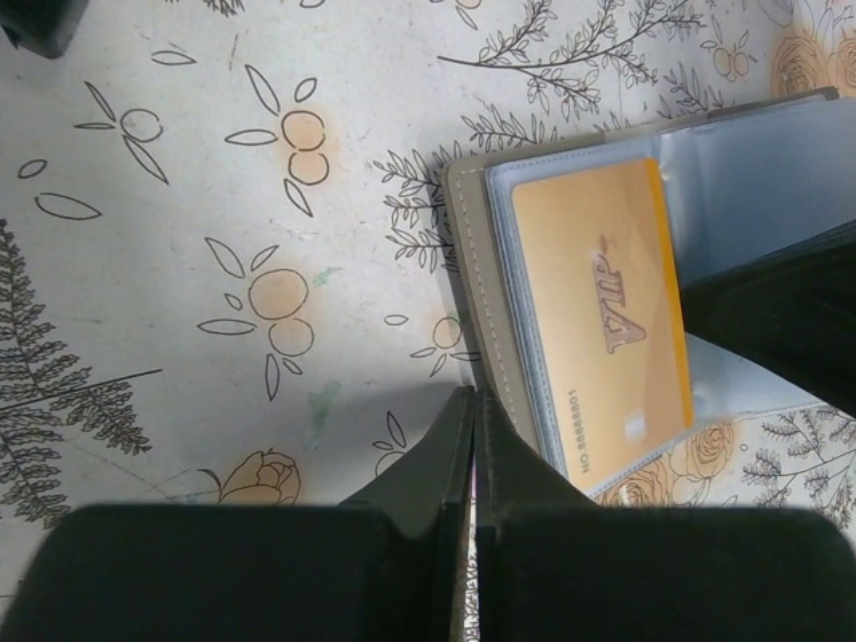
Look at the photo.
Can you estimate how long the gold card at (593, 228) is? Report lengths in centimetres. 8.5 cm
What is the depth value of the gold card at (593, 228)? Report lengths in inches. 6.1 in
